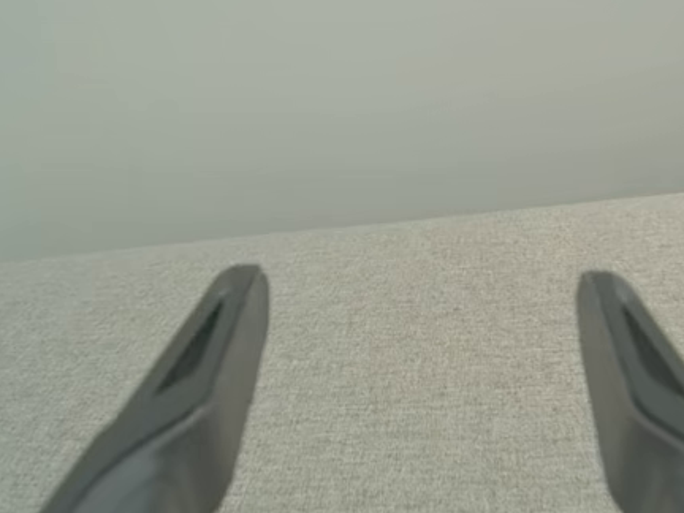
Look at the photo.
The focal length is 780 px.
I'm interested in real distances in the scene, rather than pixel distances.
need distance the point at (111,471) to the point at (515,8)
Reply in plain English. Answer: The direct distance between the point at (111,471) and the point at (515,8) works out to 56.8 cm.
How much farther into the scene does the point at (106,170) lie than the point at (515,8)? Reply in plain English. Answer: Along the depth axis, the point at (106,170) lies beyond the point at (515,8) by 19.0 cm.
Please report the distance between the lens and the point at (111,471). Reply in plain English. Answer: The camera sees the point at (111,471) at a depth of 7.7 cm.
How far back from the lens is the point at (545,292)? Reply in plain English. Answer: The point at (545,292) is at a depth of 36.0 cm.
